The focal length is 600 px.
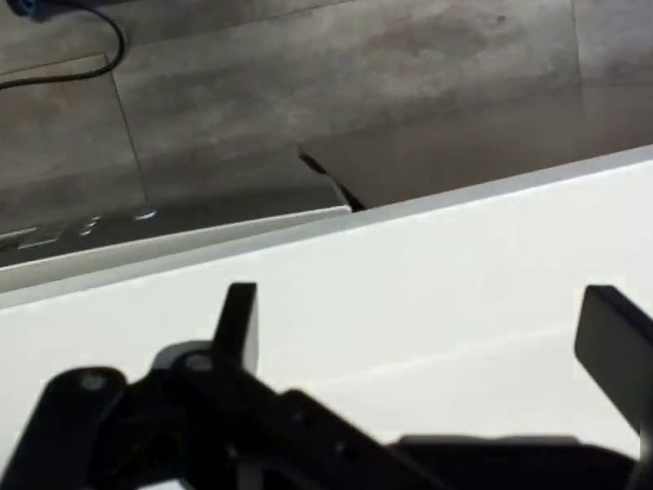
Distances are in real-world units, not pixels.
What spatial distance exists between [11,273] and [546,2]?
41.26 inches

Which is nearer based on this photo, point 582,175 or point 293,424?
point 293,424

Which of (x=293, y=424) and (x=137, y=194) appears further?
(x=137, y=194)

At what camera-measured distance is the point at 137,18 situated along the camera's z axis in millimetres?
999

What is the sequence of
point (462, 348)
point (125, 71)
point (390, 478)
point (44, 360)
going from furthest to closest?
1. point (125, 71)
2. point (462, 348)
3. point (44, 360)
4. point (390, 478)

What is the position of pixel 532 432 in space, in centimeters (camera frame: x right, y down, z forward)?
(14.1, 12.9, 41.6)

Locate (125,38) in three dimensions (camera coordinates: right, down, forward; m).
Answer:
(-0.342, -0.351, 1.004)

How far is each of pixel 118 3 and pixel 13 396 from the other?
0.82 m

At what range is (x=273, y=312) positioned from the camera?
37.1 cm

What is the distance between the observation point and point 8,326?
0.35 meters

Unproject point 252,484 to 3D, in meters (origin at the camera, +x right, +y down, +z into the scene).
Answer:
(-0.012, 0.039, 0.096)

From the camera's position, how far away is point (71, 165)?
3.395 feet

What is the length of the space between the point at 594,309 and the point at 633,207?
0.27 metres

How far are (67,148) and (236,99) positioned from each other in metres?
0.31

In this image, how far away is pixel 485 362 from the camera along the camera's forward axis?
0.40m

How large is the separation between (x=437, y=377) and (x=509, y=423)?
0.06m

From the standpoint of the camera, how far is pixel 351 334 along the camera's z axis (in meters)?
0.38

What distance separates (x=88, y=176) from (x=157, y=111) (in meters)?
0.17

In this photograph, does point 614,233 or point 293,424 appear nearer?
point 293,424

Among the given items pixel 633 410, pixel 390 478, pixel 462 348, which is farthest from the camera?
pixel 462 348

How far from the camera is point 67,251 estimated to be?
379 mm

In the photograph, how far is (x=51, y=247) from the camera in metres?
0.40

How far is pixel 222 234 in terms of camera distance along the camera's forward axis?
380 mm
